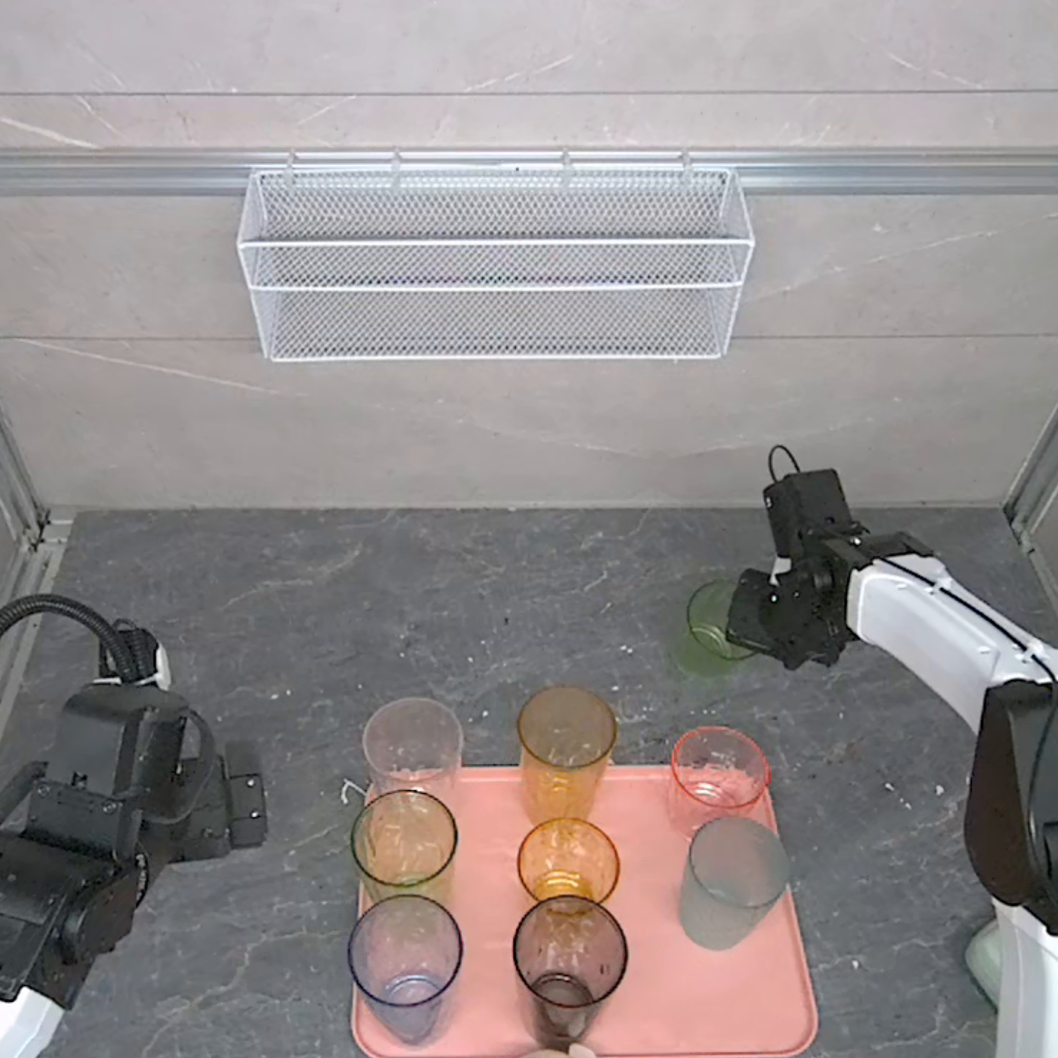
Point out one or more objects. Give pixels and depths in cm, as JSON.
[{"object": "tall yellow glass", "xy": [575, 733], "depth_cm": 87.4}, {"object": "short yellow glass", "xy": [561, 855], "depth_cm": 91.0}, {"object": "tall blue glass", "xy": [407, 956], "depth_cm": 85.3}, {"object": "dark grey glass", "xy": [566, 975], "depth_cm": 86.8}]
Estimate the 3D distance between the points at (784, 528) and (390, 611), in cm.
45.5
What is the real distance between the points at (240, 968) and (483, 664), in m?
0.384
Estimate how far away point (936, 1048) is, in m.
0.849
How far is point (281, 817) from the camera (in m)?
0.984
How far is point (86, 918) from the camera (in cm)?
47.8
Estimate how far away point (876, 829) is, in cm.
97.6
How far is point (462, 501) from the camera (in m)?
1.269
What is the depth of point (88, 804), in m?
0.523
